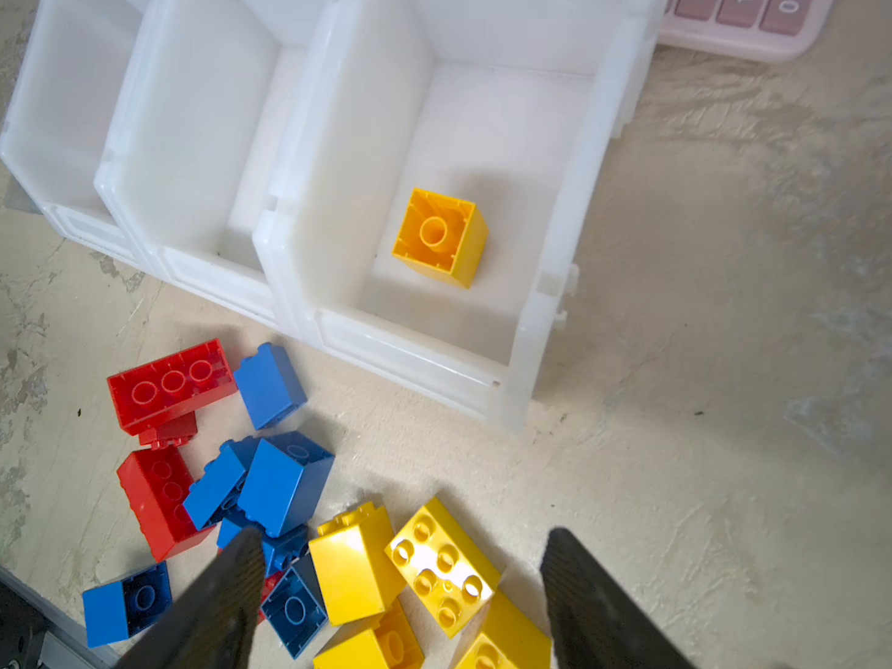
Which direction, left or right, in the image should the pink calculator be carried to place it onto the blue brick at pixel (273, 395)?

left

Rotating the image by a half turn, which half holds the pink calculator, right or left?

left

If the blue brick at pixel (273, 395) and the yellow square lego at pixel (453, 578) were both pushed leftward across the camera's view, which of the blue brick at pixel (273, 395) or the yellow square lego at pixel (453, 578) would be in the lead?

the blue brick

